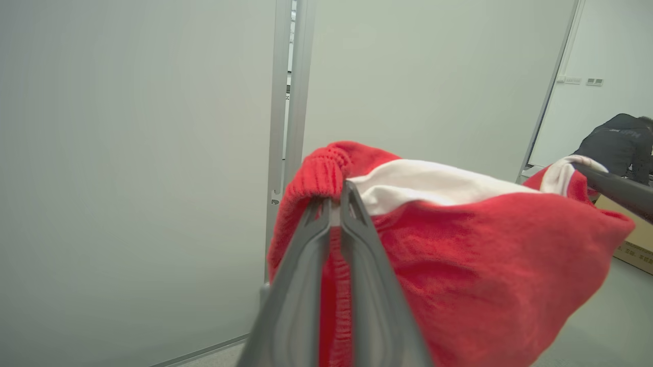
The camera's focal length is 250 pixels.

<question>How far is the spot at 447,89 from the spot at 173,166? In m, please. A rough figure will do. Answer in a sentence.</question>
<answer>The distance is about 0.75 m.</answer>
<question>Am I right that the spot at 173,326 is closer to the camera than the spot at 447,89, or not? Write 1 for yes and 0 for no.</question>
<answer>1</answer>
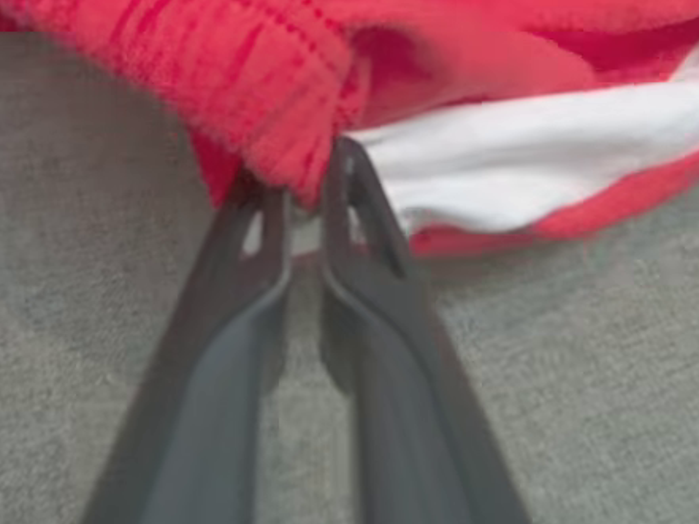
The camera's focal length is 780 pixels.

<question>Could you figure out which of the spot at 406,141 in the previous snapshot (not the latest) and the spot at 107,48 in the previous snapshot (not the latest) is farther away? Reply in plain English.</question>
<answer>Looks like the spot at 406,141 in the previous snapshot (not the latest).</answer>
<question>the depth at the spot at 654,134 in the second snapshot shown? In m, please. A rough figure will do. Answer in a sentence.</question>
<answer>The camera is 0.15 m from the spot at 654,134 in the second snapshot shown.</answer>
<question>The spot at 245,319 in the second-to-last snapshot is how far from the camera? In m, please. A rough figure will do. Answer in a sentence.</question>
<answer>The depth is 0.67 m.</answer>
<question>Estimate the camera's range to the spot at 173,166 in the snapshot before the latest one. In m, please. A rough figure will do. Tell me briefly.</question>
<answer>Maybe 0.47 m.</answer>
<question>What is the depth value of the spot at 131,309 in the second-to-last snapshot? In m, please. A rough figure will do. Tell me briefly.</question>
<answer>0.51 m from the camera.</answer>
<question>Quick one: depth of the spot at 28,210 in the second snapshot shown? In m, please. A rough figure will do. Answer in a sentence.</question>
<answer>The spot at 28,210 in the second snapshot shown sits about 0.14 m away.</answer>
